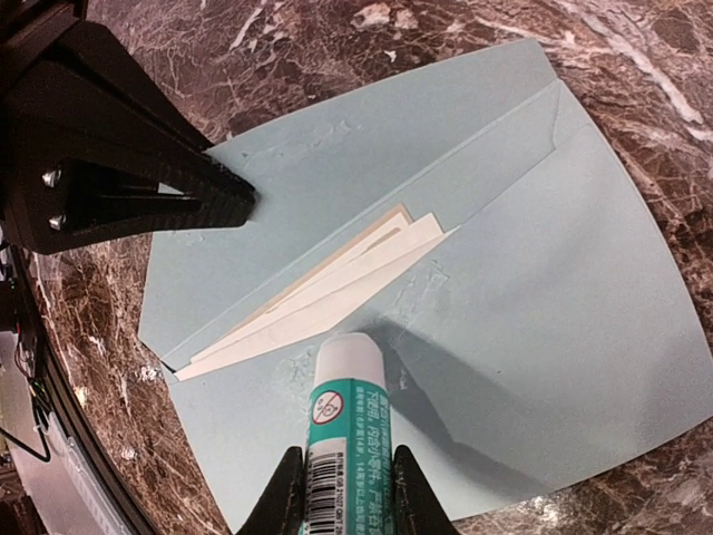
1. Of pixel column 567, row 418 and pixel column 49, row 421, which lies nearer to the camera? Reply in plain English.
Pixel column 567, row 418 is nearer the lens.
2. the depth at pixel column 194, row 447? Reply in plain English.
Estimated at 17.5 centimetres.
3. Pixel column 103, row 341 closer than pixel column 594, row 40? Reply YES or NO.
NO
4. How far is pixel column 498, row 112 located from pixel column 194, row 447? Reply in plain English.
I get 20.2 centimetres.
